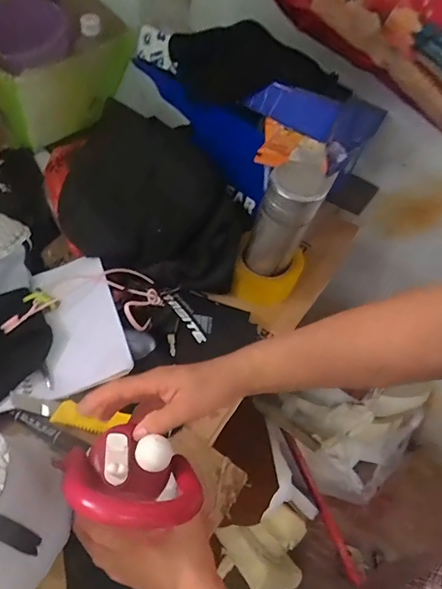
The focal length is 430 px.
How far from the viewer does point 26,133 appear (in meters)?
0.700

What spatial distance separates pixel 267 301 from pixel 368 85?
384 mm

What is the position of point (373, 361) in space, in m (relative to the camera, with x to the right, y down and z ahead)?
(0.132, 0.062, 0.397)

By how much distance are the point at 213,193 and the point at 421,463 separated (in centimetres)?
109.2

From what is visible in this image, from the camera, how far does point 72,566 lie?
422mm

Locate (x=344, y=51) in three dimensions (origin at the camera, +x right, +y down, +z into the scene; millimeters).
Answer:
(166, -333, 704)

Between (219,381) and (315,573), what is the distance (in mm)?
989

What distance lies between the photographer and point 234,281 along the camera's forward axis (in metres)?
0.670

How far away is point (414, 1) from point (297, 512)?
0.905 meters

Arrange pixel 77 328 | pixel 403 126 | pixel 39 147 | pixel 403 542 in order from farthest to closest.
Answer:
pixel 403 542 → pixel 403 126 → pixel 39 147 → pixel 77 328

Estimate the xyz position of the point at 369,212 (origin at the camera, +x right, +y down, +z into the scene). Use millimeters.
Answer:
(296, -157, 976)

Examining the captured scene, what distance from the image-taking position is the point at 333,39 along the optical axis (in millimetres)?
698

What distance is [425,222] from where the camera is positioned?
95.2 centimetres

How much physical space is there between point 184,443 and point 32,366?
225 millimetres

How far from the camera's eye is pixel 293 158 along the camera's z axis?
0.631m

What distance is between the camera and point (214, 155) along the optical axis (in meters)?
0.734

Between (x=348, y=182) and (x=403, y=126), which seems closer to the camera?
(x=403, y=126)

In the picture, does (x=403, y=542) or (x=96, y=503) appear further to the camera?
(x=403, y=542)

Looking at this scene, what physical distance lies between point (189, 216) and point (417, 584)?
0.615 m

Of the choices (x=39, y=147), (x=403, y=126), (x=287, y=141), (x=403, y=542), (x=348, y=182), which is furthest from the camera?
(x=403, y=542)

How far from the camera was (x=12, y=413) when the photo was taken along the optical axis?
0.496 meters

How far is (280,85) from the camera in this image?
65.6cm

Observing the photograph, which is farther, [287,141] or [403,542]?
[403,542]
